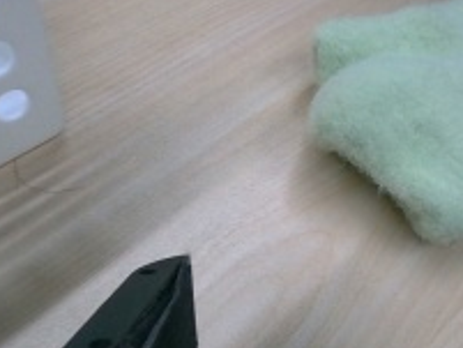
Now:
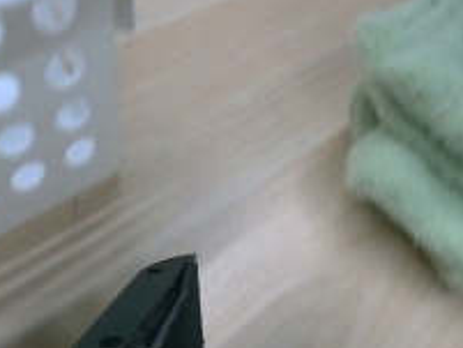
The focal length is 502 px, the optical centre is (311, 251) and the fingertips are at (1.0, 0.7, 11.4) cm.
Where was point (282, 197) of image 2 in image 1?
[244, 153]
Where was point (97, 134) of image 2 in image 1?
[30, 87]
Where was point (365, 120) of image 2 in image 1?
[329, 65]
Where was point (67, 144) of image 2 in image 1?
out of view
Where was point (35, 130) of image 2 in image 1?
out of view
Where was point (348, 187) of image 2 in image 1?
[311, 136]
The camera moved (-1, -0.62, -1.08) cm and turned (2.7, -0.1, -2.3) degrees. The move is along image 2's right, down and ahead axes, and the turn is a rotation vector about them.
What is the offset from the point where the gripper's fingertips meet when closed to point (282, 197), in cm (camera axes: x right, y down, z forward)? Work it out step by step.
Match in image 1: (244, 153)
Lens distortion: small
Corrected for the turn = (244, 153) rotated by (-2.7, 0.1, 2.3) degrees = (249, 175)
Shift in x = 249 - 282 = -33 px
Pixels from centre = 249 - 311 = -62 px
Depth = (focal length × move right - pixels from centre × move ahead) / shift = (502 × (-1) - (-62) × (-1.08)) / (-33) = (-502 - 66.96) / (-33) = -568.96 / (-33) = 17.2 cm
Right of the camera = (x - centre x) × depth / focal length = (282 - 311) × 17.2 / 502 = -1.0 cm
Down from the camera = (y - centre y) × depth / focal length = (197 - 251) × 17.2 / 502 = -1.9 cm
From the fingertips = (right, down, depth) - fingertips = (-1.0, -1.9, 17.2) - (1.0, 0.7, 11.4) = (-2.0, -2.6, 5.8) cm
Would the fingertips close on that exact spot? no
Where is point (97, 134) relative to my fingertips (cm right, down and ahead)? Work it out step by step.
Match in image 1: (30, 87)
Lens distortion: small
Corrected for the turn = (30, 87) rotated by (-2.7, 0.1, 2.3) degrees = (41, 102)
Shift in x = 41 - 97 = -56 px
Pixels from centre = 41 - 311 = -270 px
Depth = (focal length × move right - pixels from centre × move ahead) / shift = (502 × (-1) - (-270) × (-1.08)) / (-56) = (-502 - 291.6) / (-56) = -793.6 / (-56) = 14.2 cm
Right of the camera = (x - centre x) × depth / focal length = (97 - 311) × 14.2 / 502 = -6.1 cm
Down from the camera = (y - centre y) × depth / focal length = (134 - 251) × 14.2 / 502 = -3.3 cm
From the fingertips = (right, down, depth) - fingertips = (-6.1, -3.3, 14.2) - (1.0, 0.7, 11.4) = (-7.1, -4.0, 2.8) cm
Would the fingertips close on that exact spot? no
